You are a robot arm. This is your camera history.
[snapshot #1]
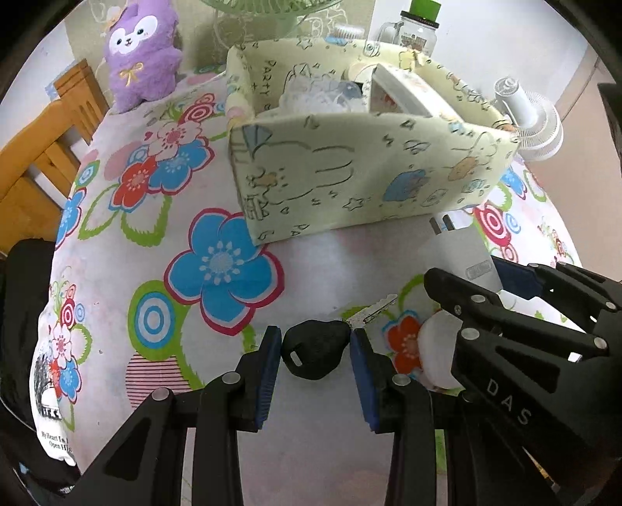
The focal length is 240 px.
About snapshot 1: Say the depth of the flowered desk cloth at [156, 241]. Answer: The picture puts the flowered desk cloth at [156, 241] at a depth of 0.160 meters.
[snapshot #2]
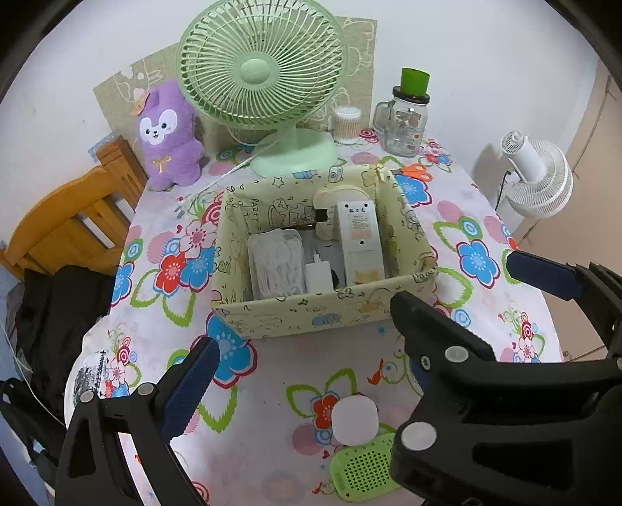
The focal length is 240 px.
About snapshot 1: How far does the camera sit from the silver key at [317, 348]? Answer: By my estimate, the silver key at [317, 348] is 0.115 meters from the camera.
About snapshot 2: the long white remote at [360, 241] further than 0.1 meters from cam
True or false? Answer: True.
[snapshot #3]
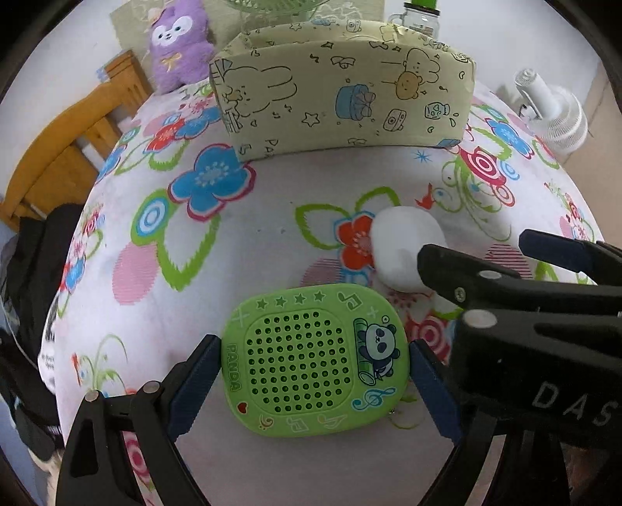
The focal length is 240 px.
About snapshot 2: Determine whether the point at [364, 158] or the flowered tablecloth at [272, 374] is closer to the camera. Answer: In the depth comparison of the point at [364, 158] and the flowered tablecloth at [272, 374], the closer one is the flowered tablecloth at [272, 374].
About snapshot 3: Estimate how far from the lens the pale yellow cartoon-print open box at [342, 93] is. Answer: The estimated depth of the pale yellow cartoon-print open box at [342, 93] from the camera is 0.130 meters.
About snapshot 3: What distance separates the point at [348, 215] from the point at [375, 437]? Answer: Straight-line distance, the point at [348, 215] to the point at [375, 437]: 0.138 meters.
